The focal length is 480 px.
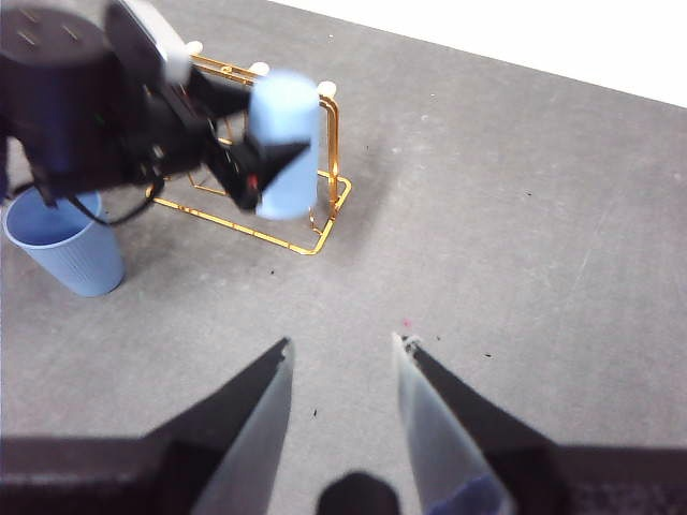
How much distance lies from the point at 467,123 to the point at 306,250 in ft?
1.04

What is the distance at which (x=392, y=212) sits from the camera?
59.6 centimetres

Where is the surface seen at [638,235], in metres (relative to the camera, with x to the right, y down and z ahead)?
(0.350, -0.025, 0.595)

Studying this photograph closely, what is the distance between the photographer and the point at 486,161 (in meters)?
0.66

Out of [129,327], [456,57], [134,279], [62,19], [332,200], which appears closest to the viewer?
[62,19]

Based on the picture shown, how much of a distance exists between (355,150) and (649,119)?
1.466ft

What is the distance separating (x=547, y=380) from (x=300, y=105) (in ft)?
1.16

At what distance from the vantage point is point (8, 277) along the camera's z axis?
512 millimetres

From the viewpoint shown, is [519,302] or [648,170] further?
[648,170]

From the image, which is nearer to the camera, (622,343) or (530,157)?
(622,343)

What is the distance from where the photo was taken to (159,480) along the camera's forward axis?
52 millimetres

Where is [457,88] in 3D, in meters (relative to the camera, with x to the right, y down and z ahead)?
(0.162, -0.256, 0.741)

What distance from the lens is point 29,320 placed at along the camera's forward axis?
0.49 m

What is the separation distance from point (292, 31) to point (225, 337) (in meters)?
0.55

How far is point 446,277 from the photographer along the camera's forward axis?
0.55 m

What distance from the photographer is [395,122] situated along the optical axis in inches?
27.13

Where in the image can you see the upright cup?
[64, 240]

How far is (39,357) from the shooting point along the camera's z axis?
46.5 cm
